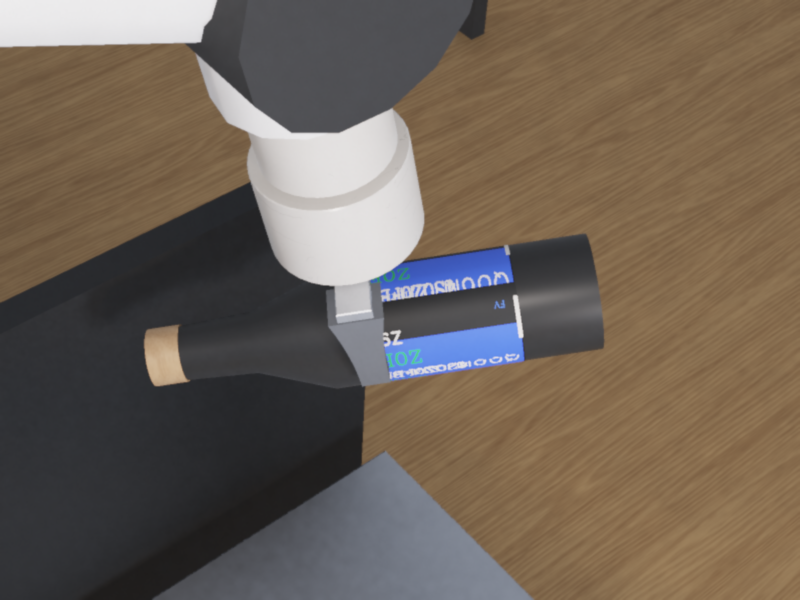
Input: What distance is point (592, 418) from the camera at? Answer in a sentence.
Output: Point (592, 418) sits 1.83 m from the camera.
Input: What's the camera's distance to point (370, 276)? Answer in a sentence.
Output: Seen from the camera, point (370, 276) lies at a depth of 0.61 m.
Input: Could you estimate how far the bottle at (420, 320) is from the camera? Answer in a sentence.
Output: The bottle at (420, 320) has a depth from the camera of 0.67 m.
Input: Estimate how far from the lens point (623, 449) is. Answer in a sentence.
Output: In this image, the depth of point (623, 449) is roughly 1.79 m.
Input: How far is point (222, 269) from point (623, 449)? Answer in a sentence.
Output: The actual distance between point (222, 269) and point (623, 449) is close to 1.10 m.
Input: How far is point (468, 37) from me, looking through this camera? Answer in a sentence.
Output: Looking through the camera, point (468, 37) is about 2.41 m away.
